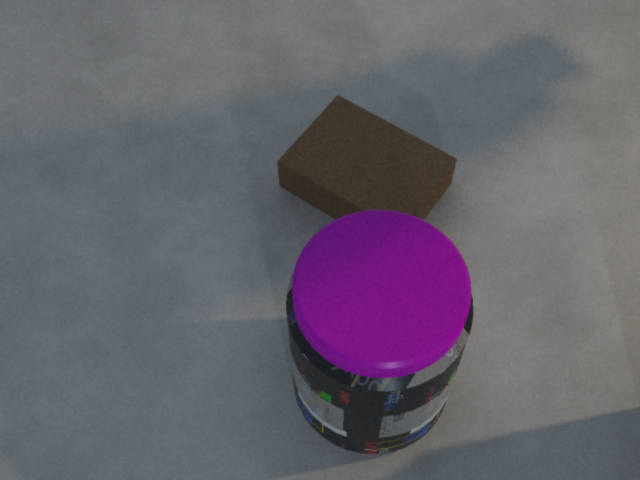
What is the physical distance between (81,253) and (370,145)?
0.648 ft

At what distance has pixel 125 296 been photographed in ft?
1.69

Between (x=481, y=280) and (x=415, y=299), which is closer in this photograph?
(x=415, y=299)

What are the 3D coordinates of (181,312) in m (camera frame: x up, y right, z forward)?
(-0.044, -0.085, 0.508)

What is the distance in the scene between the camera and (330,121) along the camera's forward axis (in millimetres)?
546

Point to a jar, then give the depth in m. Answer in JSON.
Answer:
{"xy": [377, 328], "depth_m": 0.368}

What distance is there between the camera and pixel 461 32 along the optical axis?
62.7 centimetres

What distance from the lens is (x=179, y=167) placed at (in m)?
0.56

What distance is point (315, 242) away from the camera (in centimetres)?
39.1

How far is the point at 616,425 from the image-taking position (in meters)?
0.47

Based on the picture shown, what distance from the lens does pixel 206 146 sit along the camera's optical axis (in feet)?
1.88

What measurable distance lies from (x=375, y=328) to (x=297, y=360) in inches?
2.16

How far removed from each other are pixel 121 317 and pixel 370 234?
0.19 m

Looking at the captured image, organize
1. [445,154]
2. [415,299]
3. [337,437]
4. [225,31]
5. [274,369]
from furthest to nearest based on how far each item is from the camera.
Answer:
[225,31], [445,154], [274,369], [337,437], [415,299]

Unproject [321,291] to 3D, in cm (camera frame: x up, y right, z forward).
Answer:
(-2.3, 0.1, 37.7)

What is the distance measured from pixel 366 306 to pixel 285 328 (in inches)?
5.39

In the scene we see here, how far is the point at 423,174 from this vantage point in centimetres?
52.3

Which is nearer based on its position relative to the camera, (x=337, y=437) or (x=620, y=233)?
(x=337, y=437)
